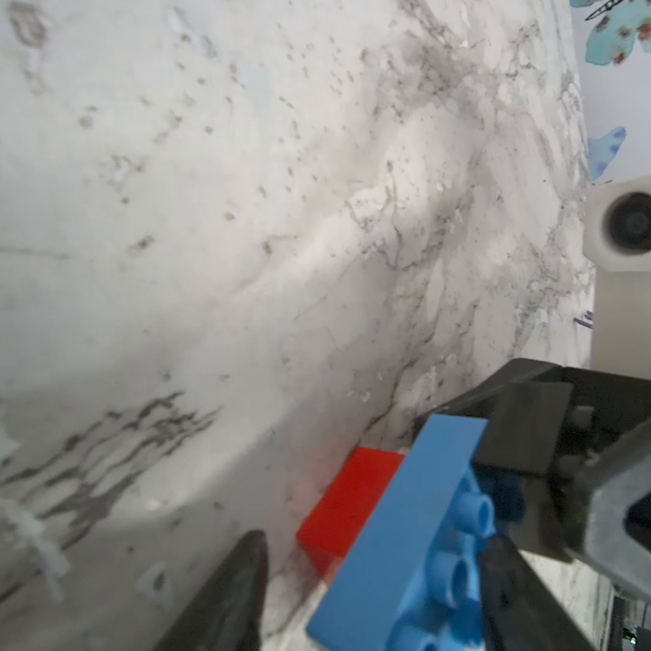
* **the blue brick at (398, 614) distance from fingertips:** 0.021 meters.
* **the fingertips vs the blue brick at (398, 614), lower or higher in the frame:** Higher.
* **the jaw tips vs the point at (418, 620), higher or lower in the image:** Higher.
